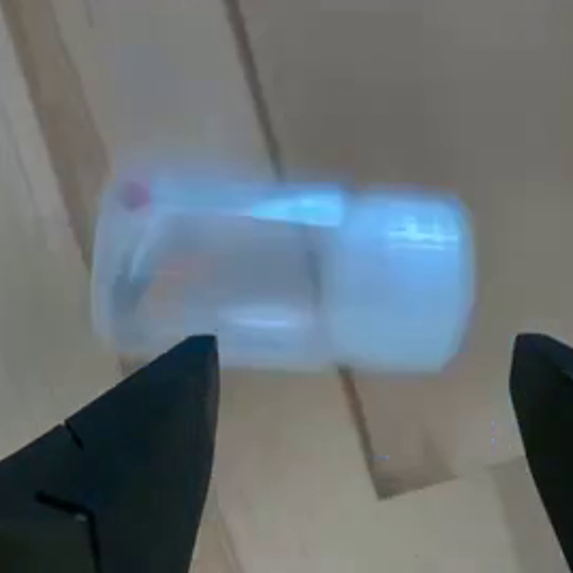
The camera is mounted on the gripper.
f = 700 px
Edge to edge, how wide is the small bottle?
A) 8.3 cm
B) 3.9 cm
B) 3.9 cm
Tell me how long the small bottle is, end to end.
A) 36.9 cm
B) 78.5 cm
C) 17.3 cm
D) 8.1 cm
D) 8.1 cm
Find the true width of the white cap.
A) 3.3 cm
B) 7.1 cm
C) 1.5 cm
A) 3.3 cm
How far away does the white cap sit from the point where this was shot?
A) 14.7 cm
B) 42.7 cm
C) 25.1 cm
A) 14.7 cm
